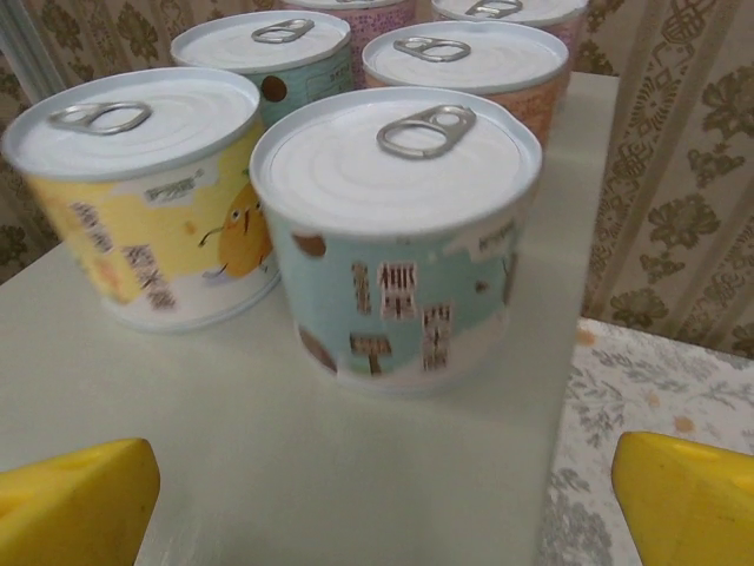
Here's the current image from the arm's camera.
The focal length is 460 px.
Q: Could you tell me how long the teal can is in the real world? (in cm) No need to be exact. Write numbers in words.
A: nine centimetres
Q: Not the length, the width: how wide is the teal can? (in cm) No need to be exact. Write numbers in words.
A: six centimetres
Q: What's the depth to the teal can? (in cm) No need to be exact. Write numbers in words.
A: ten centimetres
